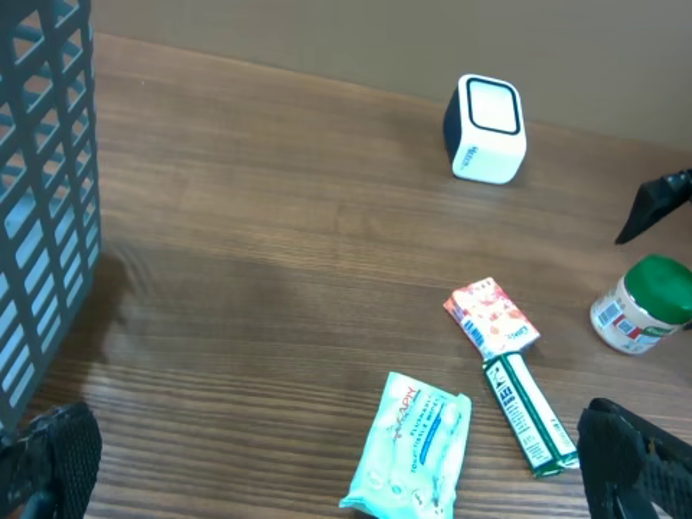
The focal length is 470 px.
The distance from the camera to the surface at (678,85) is 0.720 meters.
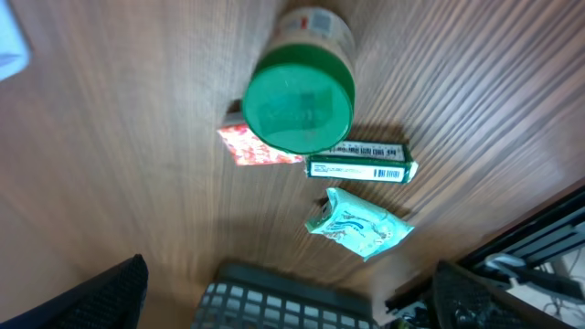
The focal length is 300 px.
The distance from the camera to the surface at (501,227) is 0.352 meters.
